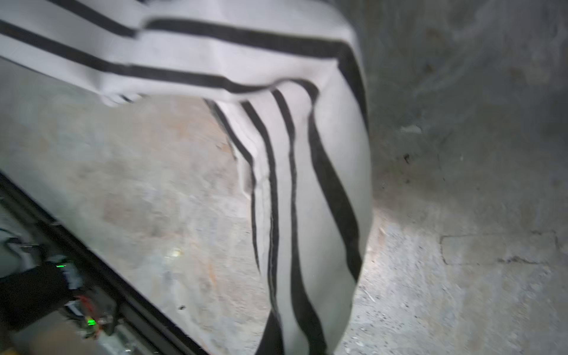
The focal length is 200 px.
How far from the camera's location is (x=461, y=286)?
5.11 inches

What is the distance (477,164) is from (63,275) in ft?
1.569

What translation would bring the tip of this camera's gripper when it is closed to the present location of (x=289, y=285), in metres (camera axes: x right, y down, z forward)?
(0.000, -0.016, -0.028)

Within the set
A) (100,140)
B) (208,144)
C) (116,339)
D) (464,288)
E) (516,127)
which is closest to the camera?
(516,127)

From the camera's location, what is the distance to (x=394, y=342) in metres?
0.151

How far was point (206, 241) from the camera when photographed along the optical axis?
0.204 meters

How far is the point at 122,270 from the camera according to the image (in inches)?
10.34

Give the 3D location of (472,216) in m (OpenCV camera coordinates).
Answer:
(0.114, 0.023, 0.122)

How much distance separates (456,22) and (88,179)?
39.9 centimetres

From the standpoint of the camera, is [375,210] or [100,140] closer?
[375,210]

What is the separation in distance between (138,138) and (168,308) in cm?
19.1

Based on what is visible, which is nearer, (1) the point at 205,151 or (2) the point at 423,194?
(2) the point at 423,194

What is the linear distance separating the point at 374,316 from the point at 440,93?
15.2cm

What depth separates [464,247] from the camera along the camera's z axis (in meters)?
0.126

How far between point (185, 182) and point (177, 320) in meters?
0.162

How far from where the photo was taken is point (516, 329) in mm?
123

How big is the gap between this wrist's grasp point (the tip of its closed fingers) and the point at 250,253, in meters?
0.099

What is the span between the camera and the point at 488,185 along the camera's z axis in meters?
0.117

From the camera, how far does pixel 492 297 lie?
4.92 inches

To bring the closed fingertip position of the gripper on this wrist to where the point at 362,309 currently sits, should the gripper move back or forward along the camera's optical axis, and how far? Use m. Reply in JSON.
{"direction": "forward", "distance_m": 0.060}

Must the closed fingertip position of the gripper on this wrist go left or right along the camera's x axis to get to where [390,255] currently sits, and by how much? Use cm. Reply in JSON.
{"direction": "right", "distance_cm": 7.4}

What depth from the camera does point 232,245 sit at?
19.2 cm

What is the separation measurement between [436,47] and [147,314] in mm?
379

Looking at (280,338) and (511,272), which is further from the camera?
(511,272)

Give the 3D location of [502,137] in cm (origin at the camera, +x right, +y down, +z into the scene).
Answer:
(12.1, -2.0, 11.2)

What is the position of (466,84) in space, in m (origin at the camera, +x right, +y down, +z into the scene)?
(0.103, -0.049, 0.114)

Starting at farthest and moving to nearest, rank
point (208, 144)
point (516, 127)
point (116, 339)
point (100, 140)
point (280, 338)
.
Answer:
point (116, 339) → point (100, 140) → point (208, 144) → point (516, 127) → point (280, 338)
